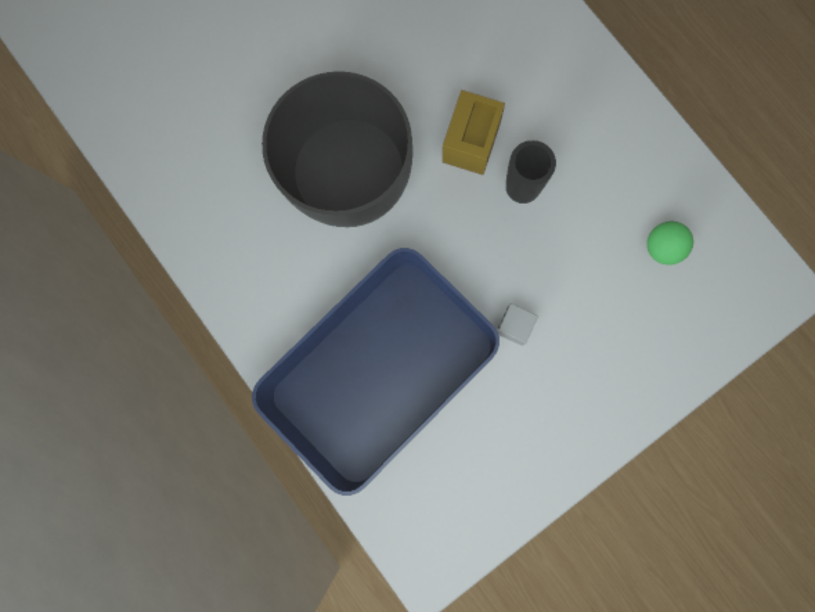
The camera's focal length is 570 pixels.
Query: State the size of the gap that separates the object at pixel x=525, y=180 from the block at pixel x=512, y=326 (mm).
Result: 107
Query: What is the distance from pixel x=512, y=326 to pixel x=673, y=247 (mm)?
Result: 169
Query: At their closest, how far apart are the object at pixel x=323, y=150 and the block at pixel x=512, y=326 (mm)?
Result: 148
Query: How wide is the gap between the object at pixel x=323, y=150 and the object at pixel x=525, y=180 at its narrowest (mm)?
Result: 90
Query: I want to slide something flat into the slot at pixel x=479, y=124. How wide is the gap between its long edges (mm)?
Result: 23
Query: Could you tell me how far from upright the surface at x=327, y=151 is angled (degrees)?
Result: 90
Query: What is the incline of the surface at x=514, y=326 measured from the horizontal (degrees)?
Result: 0
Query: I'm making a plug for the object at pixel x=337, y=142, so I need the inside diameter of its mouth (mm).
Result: 129
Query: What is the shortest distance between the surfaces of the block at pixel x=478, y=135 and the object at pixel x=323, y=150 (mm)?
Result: 29
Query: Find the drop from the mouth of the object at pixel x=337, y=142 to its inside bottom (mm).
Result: 68
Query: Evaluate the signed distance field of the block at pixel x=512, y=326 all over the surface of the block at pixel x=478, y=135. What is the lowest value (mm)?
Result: 140
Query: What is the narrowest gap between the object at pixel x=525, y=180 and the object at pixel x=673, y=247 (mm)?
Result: 113
